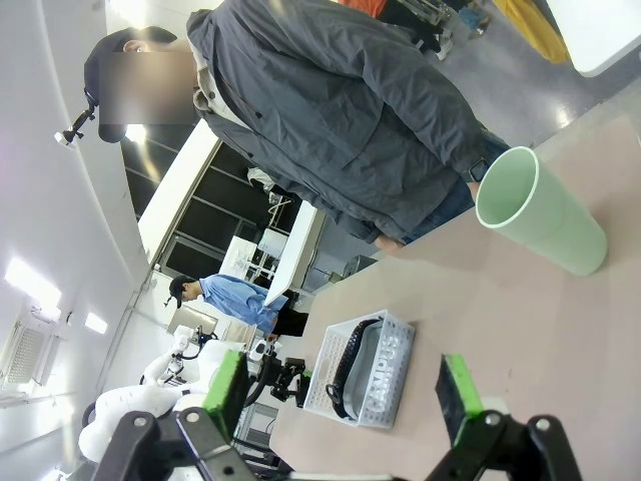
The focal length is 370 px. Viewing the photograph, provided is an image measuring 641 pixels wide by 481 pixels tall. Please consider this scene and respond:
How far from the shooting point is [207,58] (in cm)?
64.0

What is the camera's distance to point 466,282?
0.63 m

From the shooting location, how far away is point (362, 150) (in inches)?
27.20

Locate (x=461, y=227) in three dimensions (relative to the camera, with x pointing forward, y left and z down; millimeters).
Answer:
(701, -299, -49)

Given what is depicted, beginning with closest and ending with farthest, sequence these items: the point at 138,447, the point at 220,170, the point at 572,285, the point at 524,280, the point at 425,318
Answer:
the point at 138,447, the point at 572,285, the point at 524,280, the point at 425,318, the point at 220,170

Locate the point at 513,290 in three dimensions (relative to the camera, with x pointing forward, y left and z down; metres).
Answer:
(0.481, -0.292, 0.056)

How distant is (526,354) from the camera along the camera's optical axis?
40.7 centimetres

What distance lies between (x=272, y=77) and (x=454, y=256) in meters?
0.49

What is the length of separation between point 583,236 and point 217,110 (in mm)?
713

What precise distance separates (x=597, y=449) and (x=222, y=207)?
541.4 cm

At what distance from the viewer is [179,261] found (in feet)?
17.84

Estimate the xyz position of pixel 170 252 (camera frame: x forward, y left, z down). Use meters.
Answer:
(5.396, 2.229, -0.003)

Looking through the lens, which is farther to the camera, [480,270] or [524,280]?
[480,270]

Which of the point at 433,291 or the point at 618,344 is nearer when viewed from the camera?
the point at 618,344

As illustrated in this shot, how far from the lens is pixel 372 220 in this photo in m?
0.87

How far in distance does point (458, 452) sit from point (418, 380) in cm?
63.4

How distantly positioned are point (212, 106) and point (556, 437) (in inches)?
31.64

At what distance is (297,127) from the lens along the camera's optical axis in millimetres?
686

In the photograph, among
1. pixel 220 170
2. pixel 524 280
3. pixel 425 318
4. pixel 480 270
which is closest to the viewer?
pixel 524 280

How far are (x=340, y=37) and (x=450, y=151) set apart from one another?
269mm

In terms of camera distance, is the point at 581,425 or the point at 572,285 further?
the point at 572,285

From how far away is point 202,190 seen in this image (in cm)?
526.3

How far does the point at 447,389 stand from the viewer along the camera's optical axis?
0.397 feet
